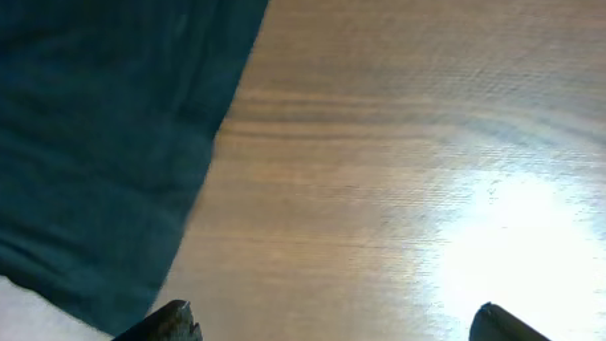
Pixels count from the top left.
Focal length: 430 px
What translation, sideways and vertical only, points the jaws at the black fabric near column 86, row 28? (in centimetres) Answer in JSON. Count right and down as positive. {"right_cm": -13.6, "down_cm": -4.3}
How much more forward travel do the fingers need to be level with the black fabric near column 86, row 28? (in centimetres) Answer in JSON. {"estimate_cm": 17.0}
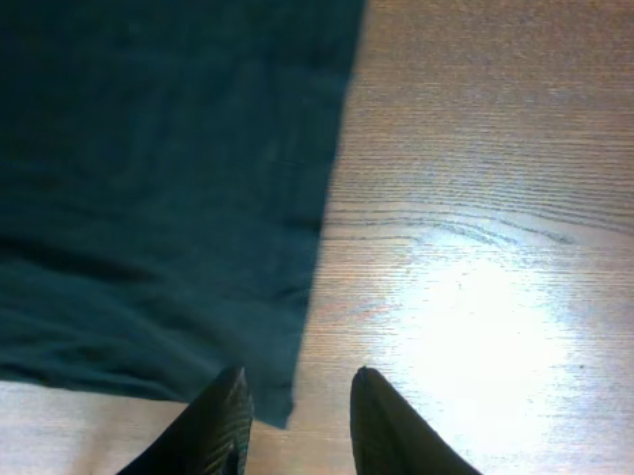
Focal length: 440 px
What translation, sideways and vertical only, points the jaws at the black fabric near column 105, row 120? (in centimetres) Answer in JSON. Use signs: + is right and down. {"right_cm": -11.5, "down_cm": -2.2}
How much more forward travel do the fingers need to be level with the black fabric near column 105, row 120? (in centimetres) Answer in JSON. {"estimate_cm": 18.9}
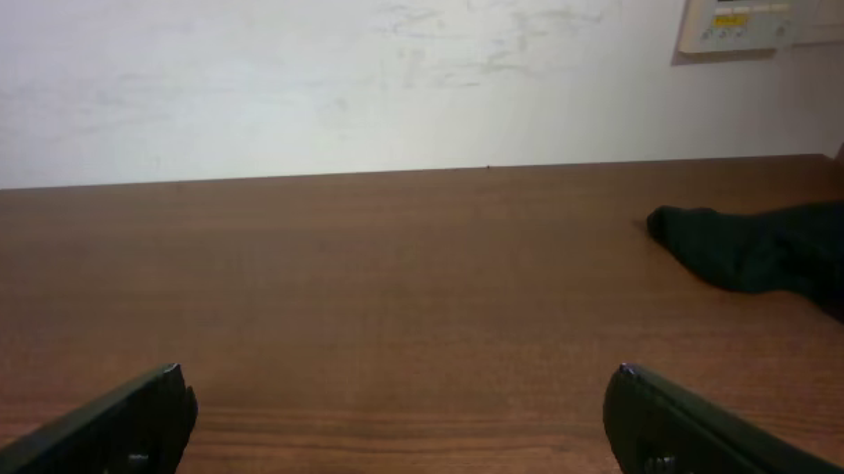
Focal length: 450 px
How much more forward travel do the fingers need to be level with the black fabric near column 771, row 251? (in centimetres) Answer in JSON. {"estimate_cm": 26.6}
